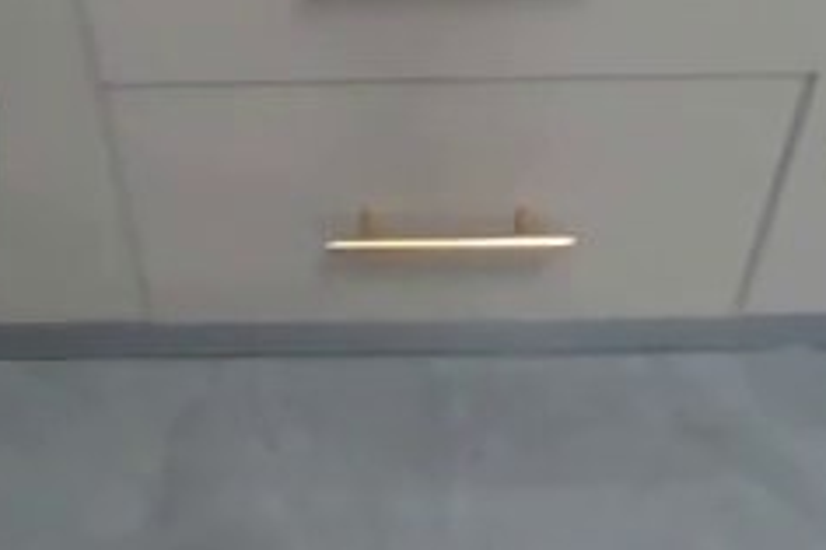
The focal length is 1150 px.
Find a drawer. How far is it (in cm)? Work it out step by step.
Position in the image: (638, 162)
Endpoints: (136, 205), (765, 196)
Apparent size = sqrt((765 - 136)**2 + (205 - 196)**2) = 629 px
Physical size ~ 41.0 cm
Depth = focal length * physical size / apparent size = 1150 * 41.0 / 629 = 75.0 cm
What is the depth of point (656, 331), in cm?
85.8
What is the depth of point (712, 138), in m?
0.706
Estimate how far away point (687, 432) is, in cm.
79.8
